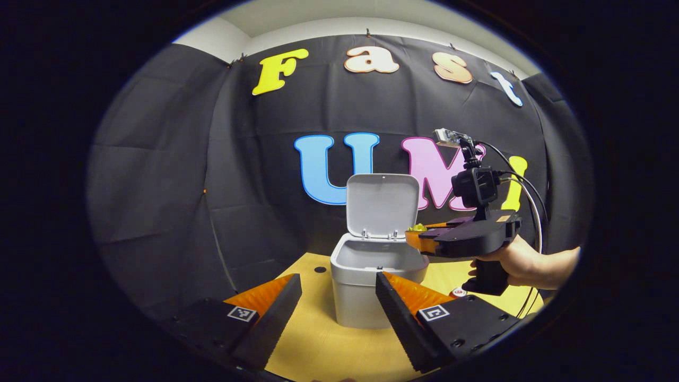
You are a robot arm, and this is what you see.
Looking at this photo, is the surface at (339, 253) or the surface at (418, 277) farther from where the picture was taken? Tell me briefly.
The surface at (339, 253) sits farther back.

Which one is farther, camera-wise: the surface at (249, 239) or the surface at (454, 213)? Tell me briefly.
The surface at (249, 239), by depth.

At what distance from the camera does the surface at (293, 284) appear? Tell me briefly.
Roughly 4.8 in from the viewpoint.

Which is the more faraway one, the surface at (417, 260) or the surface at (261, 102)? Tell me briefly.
That's the surface at (261, 102).

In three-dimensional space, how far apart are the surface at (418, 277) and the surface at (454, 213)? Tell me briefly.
It comes to 17.9 in.

